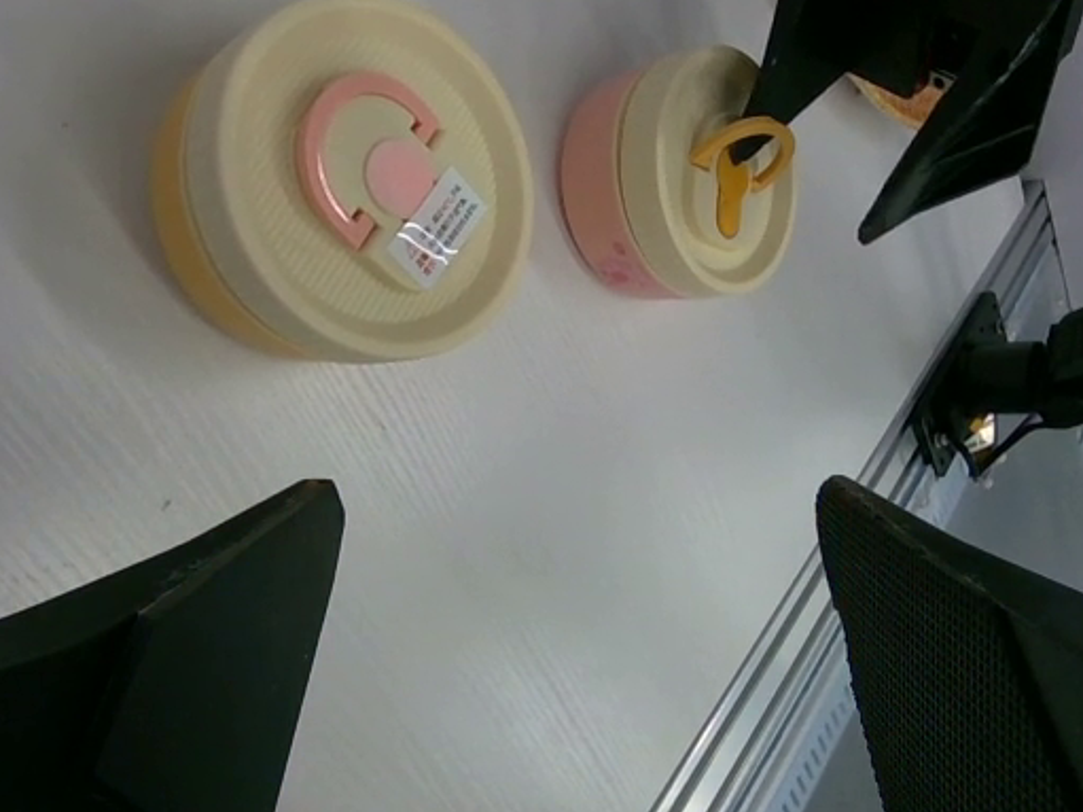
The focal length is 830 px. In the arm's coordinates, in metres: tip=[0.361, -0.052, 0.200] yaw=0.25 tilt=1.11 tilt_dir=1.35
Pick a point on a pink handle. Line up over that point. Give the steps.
Pink handle: pixel (354, 223)
Where the gripper would land: (219, 471)
Gap right in the picture: about 0.017 m
Gap up in the picture: about 0.077 m
Picture right, in the arm's axes = (cos(yaw), sin(yaw)) = (cos(0.25), sin(0.25)) = (0.969, 0.247)
Picture up, in the arm's axes = (-sin(yaw), cos(yaw)) = (-0.247, 0.969)
Move = gap right * picture right + gap up * picture up = 0.017 * (0.969, 0.247) + 0.077 * (-0.247, 0.969) = (-0.003, 0.079) m
Goal = tip + move = (0.361, -0.052) + (-0.003, 0.079) = (0.358, 0.027) m
Length of the move = sqrt((-0.003)^2 + 0.079^2) = 0.079 m
Lined up already (within 0.02 m)? 0.079 >= 0.02, so no
